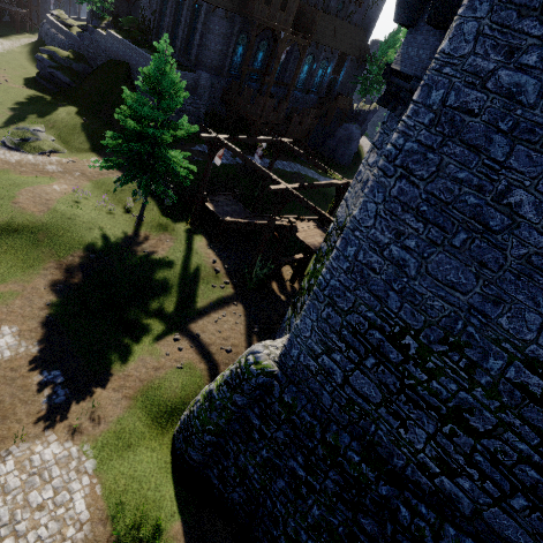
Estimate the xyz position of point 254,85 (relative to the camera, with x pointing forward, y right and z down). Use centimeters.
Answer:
(3931, -198, -2078)

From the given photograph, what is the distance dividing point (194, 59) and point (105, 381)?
32.5 m

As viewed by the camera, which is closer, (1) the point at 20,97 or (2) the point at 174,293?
(2) the point at 174,293

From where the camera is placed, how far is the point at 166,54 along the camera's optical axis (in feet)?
59.0

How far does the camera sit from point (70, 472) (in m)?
12.0

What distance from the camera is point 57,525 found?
1089cm

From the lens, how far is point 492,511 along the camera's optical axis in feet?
26.0

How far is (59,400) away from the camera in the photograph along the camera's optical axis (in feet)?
45.1

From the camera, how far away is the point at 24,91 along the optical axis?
3658cm

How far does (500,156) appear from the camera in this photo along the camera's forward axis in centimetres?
631

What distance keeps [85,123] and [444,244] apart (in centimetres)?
3554

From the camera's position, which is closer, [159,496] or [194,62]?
[159,496]

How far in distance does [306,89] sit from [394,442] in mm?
45549

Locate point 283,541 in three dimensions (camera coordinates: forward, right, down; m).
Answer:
(11.05, 0.28, 7.44)

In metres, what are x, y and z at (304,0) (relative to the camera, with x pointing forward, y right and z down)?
(40.53, 3.87, -31.71)

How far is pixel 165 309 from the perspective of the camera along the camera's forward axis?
19236 mm

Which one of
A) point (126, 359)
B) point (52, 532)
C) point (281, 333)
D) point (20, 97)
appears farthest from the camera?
point (20, 97)

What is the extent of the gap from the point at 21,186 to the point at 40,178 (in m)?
2.64

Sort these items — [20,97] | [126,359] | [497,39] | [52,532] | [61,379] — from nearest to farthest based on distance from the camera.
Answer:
[497,39] → [52,532] → [61,379] → [126,359] → [20,97]

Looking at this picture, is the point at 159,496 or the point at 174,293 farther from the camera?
the point at 174,293

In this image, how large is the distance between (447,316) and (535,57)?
4.68 meters

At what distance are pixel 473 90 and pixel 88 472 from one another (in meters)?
14.6

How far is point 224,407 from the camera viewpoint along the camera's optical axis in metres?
12.0
